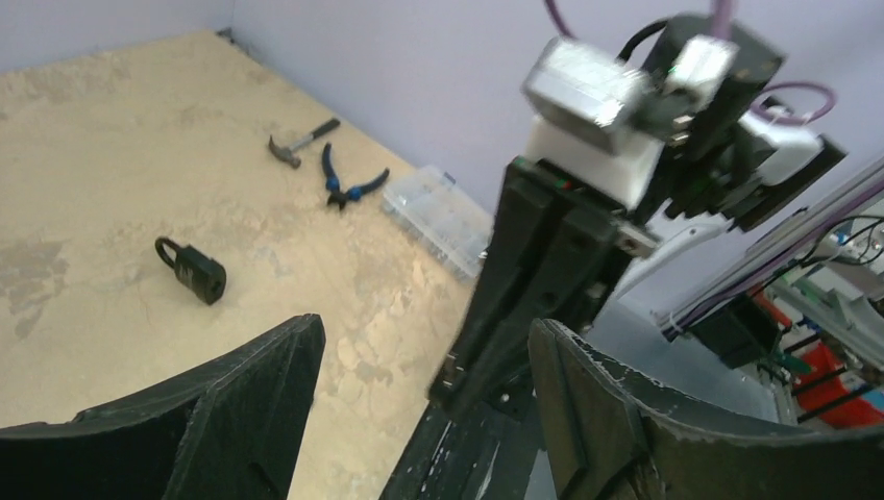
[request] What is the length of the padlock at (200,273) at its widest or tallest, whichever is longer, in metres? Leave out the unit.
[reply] 0.093
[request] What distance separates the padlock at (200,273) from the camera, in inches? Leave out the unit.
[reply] 18.5
